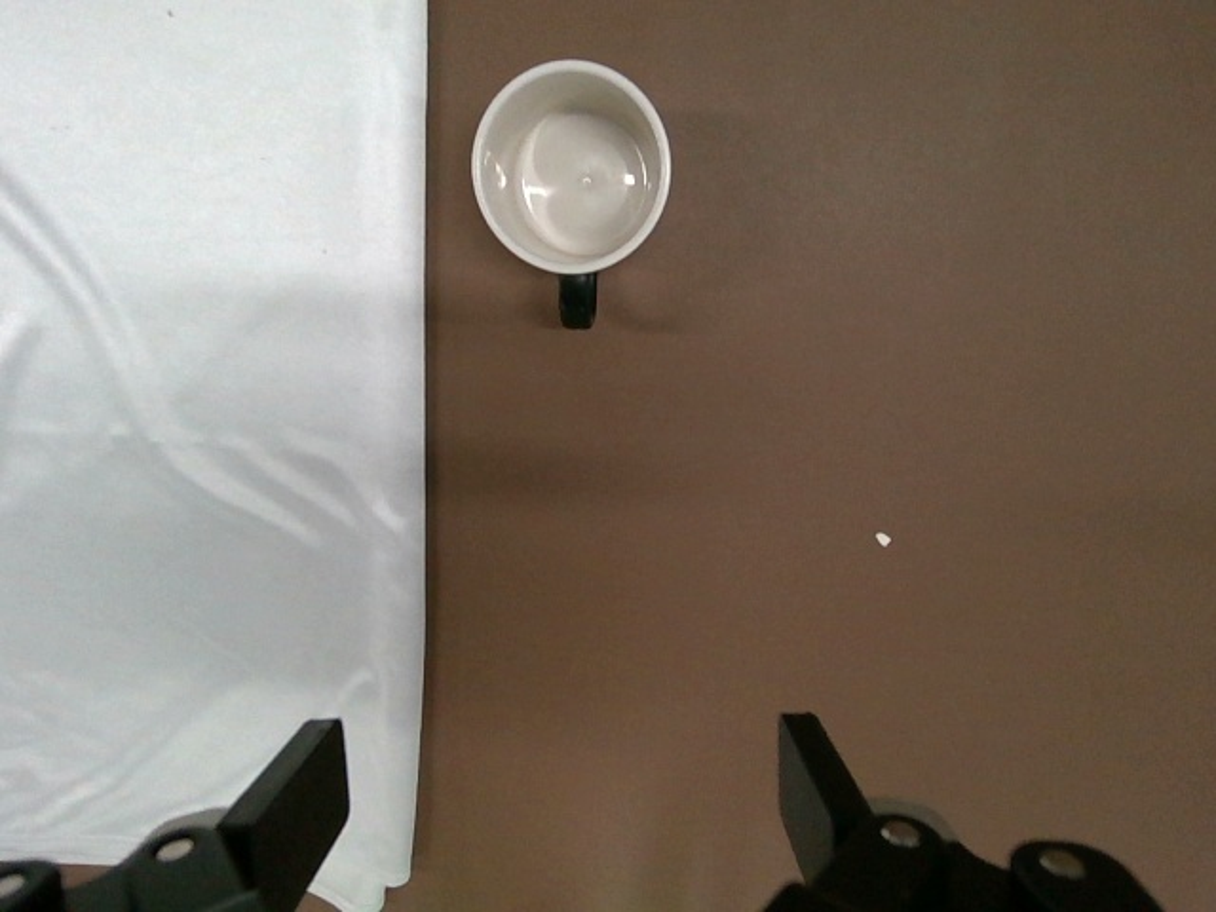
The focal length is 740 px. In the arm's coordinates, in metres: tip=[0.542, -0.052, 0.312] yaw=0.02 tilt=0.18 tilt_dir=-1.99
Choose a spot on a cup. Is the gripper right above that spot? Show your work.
Cup: at (572, 152)
Spot straight below the gripper: (627, 416)
Error right in the picture ≈ -0.031 m
Error up in the picture ≈ 0.156 m
Picture right, in the arm's axes = (cos(yaw), sin(yaw)) = (cos(0.02), sin(0.02)) = (1.000, 0.020)
Picture up, in the arm's axes = (-sin(yaw), cos(yaw)) = (-0.020, 1.000)
Move = error right · picture right + error up · picture up = -0.031 · (1.000, 0.020) + 0.156 · (-0.020, 1.000) = (-0.034, 0.155) m
Target = tip + move = (0.542, -0.052) + (-0.034, 0.155) = (0.508, 0.103) m
Distance to move = √((-0.034)² + 0.155²) = 0.159 m
Lined up (within 0.02 m)? 0.159 ≥ 0.02, so no
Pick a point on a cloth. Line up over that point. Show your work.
Cloth: at (213, 156)
Spot straight below the gripper: (627, 416)
Error right in the picture ≈ -0.245 m
Error up in the picture ≈ 0.158 m
Picture right, in the arm's axes = (cos(yaw), sin(yaw)) = (cos(0.02), sin(0.02)) = (1.000, 0.020)
Picture up, in the arm's axes = (-sin(yaw), cos(yaw)) = (-0.020, 1.000)
Move = error right · picture right + error up · picture up = -0.245 · (1.000, 0.020) + 0.158 · (-0.020, 1.000) = (-0.248, 0.153) m
Target = tip + move = (0.542, -0.052) + (-0.248, 0.153) = (0.294, 0.101) m
Distance to move = √((-0.248)² + 0.153²) = 0.291 m
Lined up to begin with (within 0.02 m)? 0.291 ≥ 0.02, so no
